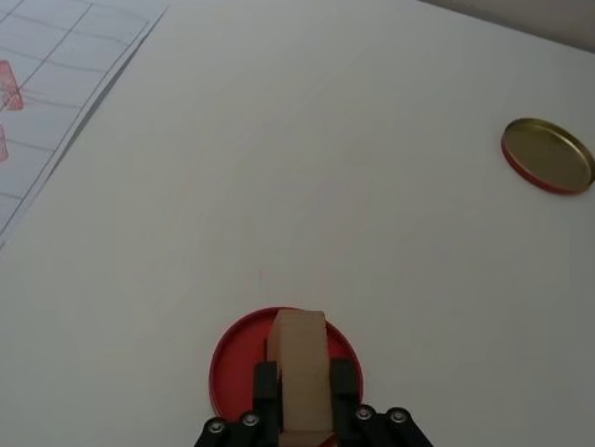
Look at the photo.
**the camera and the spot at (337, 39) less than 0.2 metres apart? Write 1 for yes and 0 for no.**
0

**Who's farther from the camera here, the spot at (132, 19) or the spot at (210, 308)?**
the spot at (132, 19)

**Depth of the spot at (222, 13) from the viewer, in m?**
0.322 metres

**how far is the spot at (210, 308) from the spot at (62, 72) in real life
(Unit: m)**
0.163 metres

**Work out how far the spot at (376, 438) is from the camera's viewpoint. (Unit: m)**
0.139 metres

